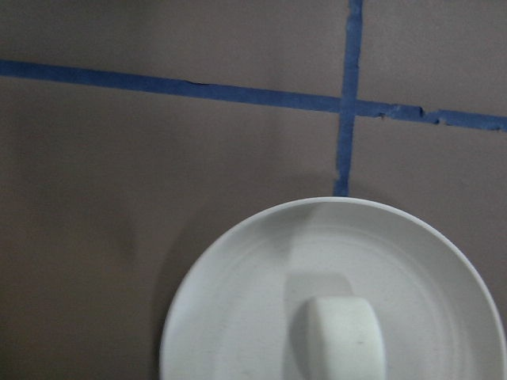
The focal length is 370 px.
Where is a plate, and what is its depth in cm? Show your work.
Location: (234, 326)
Endpoints: (179, 288), (486, 288)
Apparent size = 486 - 179 = 307 px
Physical size ~ 17.8 cm
Distance from the camera = focal length * physical size / apparent size = 370 * 17.8 / 307 = 21.5 cm
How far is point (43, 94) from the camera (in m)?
0.23
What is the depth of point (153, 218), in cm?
23.0
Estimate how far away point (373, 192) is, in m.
0.23
